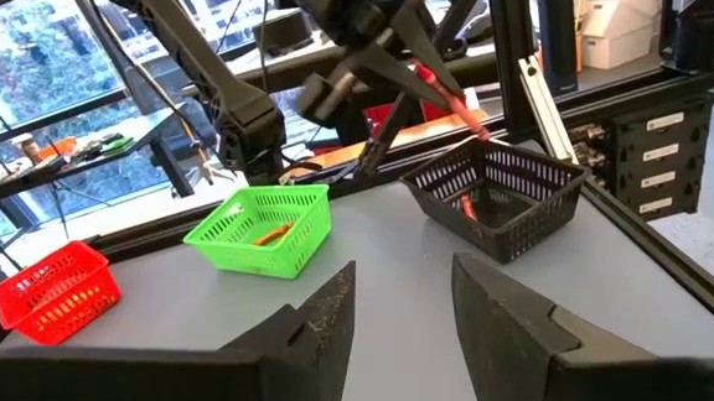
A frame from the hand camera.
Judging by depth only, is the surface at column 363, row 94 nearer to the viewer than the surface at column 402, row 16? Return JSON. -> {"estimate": false}
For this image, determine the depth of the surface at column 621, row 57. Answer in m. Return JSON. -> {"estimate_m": 2.618}
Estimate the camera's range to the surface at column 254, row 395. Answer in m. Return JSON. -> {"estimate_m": 0.038}
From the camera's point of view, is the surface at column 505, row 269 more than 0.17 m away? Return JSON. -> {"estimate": true}
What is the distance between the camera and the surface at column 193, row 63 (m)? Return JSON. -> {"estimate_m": 0.504}
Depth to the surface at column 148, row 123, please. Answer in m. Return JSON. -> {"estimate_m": 2.114}
